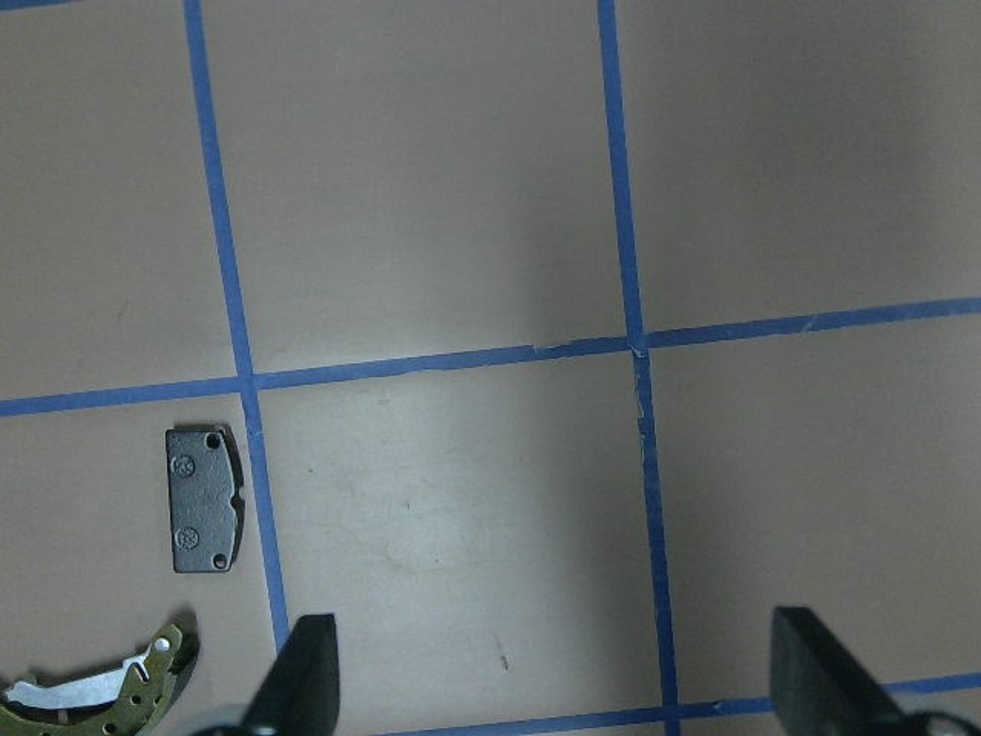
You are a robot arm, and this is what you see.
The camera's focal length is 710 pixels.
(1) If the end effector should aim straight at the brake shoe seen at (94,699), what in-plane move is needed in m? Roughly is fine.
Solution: 0.26 m to the left, 0.18 m down
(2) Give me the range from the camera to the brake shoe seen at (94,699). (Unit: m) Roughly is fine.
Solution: 0.44 m
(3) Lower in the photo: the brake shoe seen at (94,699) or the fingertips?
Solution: the brake shoe seen at (94,699)
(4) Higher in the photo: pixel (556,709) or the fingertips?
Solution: the fingertips
